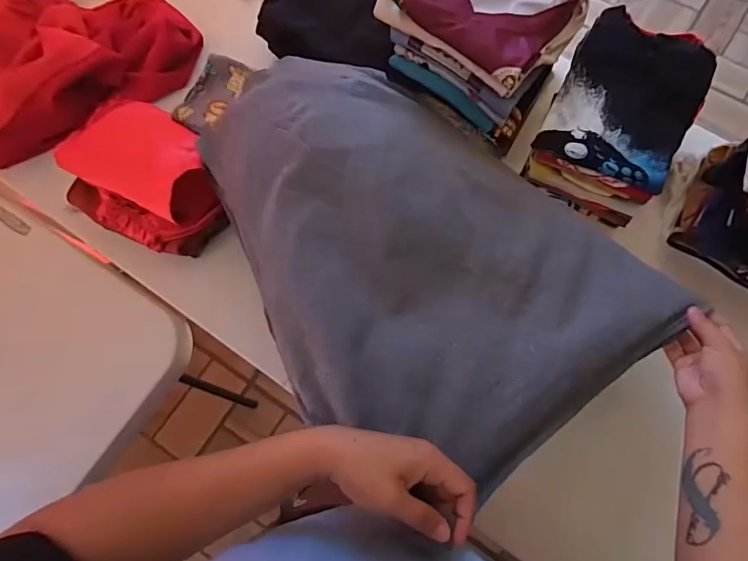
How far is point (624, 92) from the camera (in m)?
0.551
